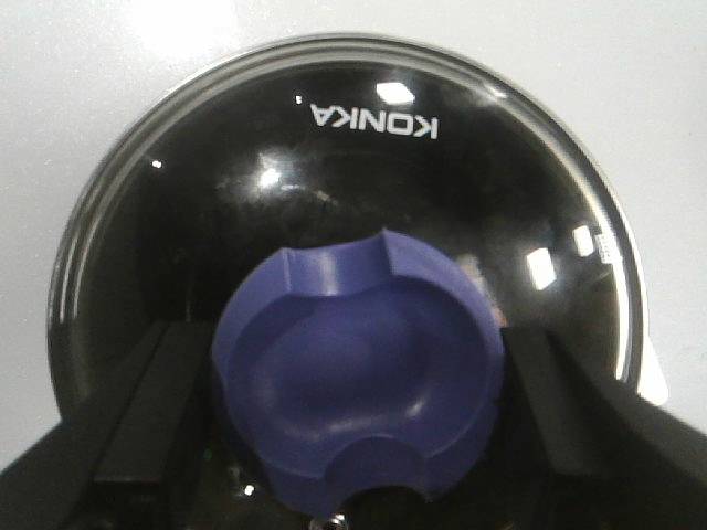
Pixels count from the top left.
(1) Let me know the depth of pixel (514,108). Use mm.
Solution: 163 mm.
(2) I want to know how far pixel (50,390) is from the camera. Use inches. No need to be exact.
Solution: Approximately 10 in.
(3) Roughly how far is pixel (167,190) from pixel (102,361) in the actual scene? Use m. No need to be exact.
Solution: Roughly 0.05 m in a straight line.
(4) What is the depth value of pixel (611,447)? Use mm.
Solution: 79 mm from the camera.
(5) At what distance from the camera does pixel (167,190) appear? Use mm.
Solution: I'd estimate 162 mm.
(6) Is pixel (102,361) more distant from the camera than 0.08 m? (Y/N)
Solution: Y
